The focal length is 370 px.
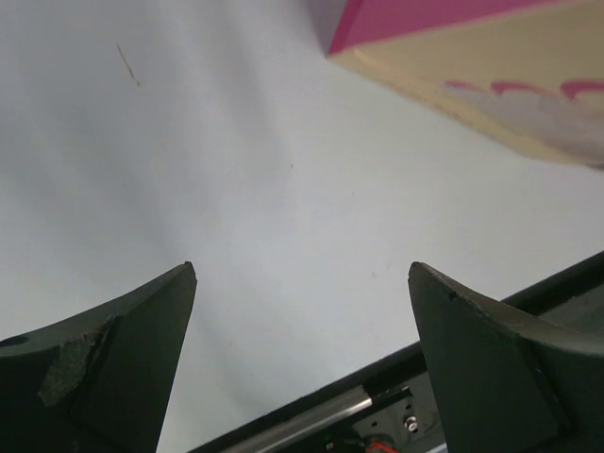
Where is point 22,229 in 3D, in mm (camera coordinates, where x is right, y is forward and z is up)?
(-189, 243, 0)

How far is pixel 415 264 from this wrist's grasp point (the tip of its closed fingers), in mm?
46

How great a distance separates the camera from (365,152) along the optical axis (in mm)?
287

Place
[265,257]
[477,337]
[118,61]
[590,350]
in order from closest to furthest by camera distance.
[590,350]
[477,337]
[118,61]
[265,257]

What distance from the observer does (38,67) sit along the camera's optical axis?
215mm

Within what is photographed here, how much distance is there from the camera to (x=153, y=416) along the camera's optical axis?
109 millimetres

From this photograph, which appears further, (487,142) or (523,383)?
(487,142)

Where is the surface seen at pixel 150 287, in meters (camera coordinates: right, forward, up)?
(-0.049, 0.117, -0.018)

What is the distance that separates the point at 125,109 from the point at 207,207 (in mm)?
82

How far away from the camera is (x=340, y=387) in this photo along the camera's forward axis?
367mm

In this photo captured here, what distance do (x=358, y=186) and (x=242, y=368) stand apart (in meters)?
0.189

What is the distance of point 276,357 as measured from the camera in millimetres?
333

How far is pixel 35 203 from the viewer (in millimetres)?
240

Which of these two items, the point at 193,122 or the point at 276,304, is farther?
the point at 276,304

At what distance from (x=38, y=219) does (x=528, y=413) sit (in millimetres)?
284

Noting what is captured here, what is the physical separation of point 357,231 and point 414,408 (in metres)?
0.219

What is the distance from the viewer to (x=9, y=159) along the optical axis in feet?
0.747

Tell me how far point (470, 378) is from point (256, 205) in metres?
0.208

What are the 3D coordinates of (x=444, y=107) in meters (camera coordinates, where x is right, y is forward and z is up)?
(0.104, 0.274, 0.091)

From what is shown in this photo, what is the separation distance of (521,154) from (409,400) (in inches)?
10.62

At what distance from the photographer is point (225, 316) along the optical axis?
12.01 inches

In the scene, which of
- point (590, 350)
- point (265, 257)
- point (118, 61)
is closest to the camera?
point (590, 350)

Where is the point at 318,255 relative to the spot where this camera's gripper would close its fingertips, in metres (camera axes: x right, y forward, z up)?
(0.013, 0.158, -0.004)

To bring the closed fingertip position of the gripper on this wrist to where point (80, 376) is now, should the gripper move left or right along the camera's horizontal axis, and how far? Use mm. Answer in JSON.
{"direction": "left", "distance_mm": 44}

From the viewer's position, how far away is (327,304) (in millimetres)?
327

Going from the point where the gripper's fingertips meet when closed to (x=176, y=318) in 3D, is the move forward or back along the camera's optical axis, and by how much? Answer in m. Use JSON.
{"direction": "back", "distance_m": 0.021}
